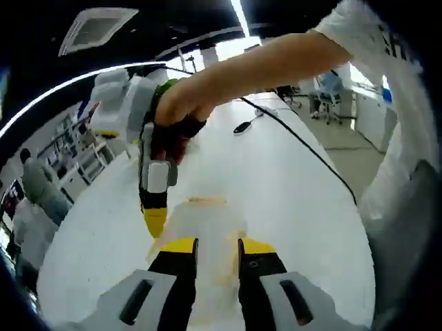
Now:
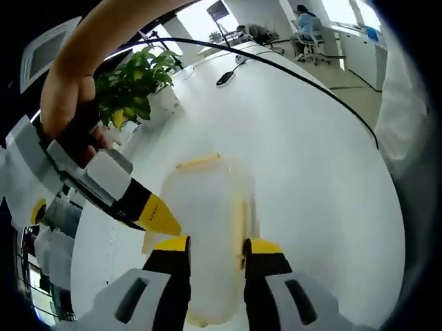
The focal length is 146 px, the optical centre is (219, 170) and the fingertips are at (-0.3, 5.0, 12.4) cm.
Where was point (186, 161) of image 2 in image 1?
[197, 197]
